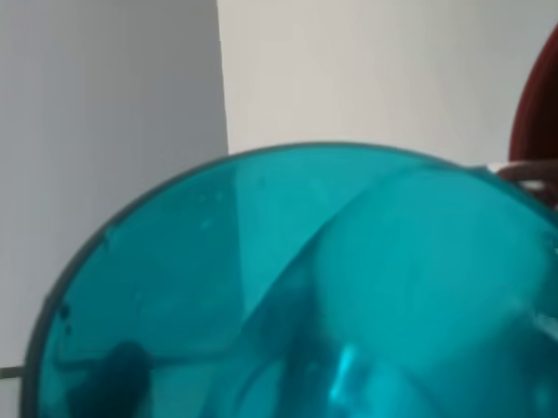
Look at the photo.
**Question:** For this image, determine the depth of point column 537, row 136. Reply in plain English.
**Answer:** Maybe 129 mm.

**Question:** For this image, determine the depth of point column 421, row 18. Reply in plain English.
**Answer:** Maybe 248 mm.

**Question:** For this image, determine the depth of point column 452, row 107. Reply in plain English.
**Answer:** Maybe 234 mm.

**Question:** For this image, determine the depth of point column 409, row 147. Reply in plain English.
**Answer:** Maybe 248 mm.

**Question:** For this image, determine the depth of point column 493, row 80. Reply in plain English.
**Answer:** Maybe 222 mm.

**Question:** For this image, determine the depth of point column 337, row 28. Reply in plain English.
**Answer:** Maybe 283 mm.

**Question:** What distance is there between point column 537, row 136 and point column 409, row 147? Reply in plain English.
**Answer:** About 119 mm apart.

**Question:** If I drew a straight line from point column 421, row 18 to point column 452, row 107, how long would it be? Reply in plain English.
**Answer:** Best guess: 39 mm.

